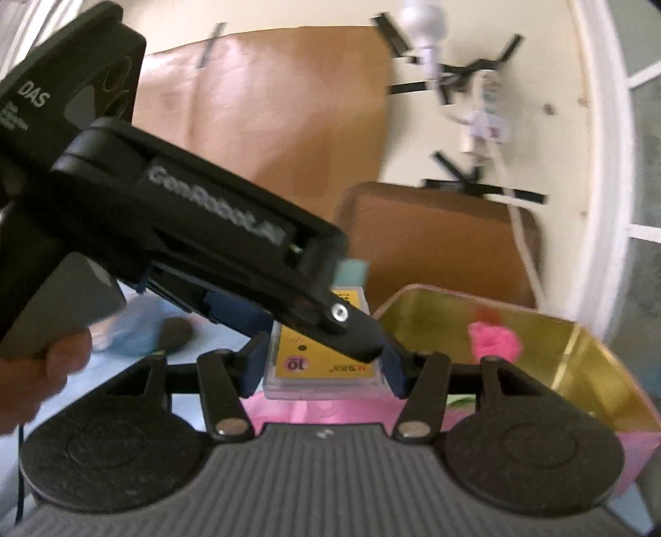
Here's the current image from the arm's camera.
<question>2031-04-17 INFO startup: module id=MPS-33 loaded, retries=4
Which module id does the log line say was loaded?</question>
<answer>The log line says module MPS-33 was loaded.</answer>
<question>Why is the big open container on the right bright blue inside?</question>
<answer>The open container on the right is gold inside, not bright blue.</answer>
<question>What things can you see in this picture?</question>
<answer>Black gripper, hand, gold container, yellow-labelled clear case, light bulb, brown paper, black tape</answer>
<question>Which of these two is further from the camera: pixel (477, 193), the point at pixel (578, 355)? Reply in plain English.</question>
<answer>From the camera's viewpoint, the farther of pixel (477, 193) and the point at pixel (578, 355) is pixel (477, 193).</answer>
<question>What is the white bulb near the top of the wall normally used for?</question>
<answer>Giving light</answer>
